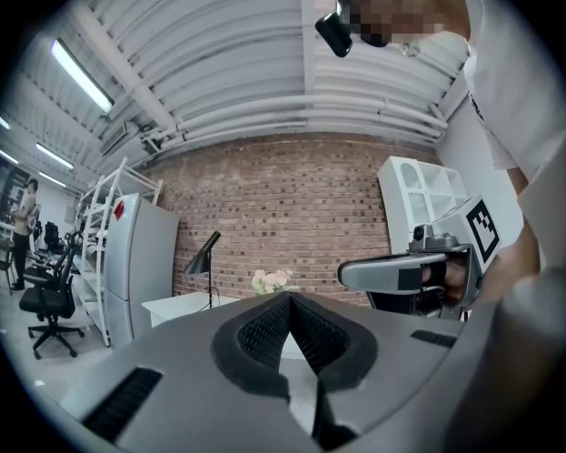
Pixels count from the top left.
Estimate the camera's range to the lamp at <203, 257>. Measure in millimeters. No need to be exact. Answer: 690 millimeters
Distance between the spot at pixel <410, 214> and the lamp at <203, 257> please
Measure in millimeters. No need to be exact. Answer: 1416 millimeters
Distance of the spot at pixel <203, 289> from the lens (millimeters)? No need to be exact. Answer: 1168 millimeters
Compare the depth of the spot at pixel <203, 115> and the spot at pixel <410, 214>. Which is farther? Answer: the spot at pixel <203, 115>
What's the camera depth reading for the spot at pixel <224, 186> (millimeters)? No need to be exact. Answer: 1393 millimeters
